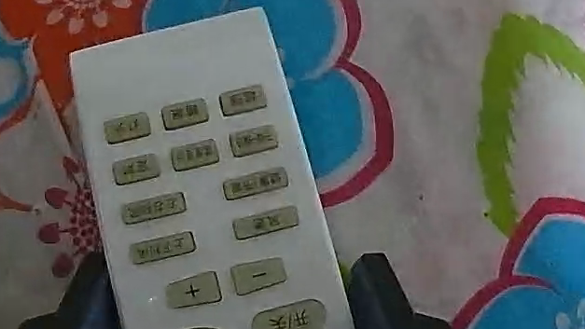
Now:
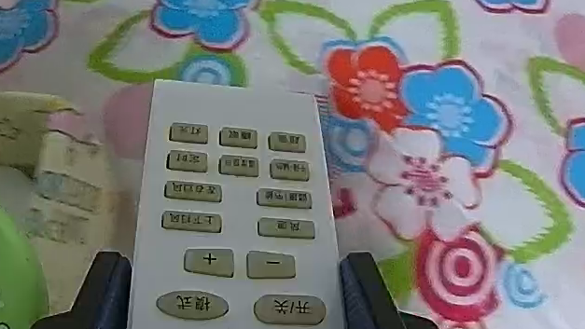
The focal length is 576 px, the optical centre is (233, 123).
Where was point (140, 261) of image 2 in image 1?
moved
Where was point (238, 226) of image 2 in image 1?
moved
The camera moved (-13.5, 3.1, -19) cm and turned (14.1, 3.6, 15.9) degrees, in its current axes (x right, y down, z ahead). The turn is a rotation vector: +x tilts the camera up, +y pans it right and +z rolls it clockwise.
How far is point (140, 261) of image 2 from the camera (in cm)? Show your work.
In image 1: it moved, so can't triangulate
Depth by eye ≈ 11.4 cm
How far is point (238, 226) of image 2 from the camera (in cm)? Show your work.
In image 1: it moved, so can't triangulate
Depth by eye ≈ 12.1 cm
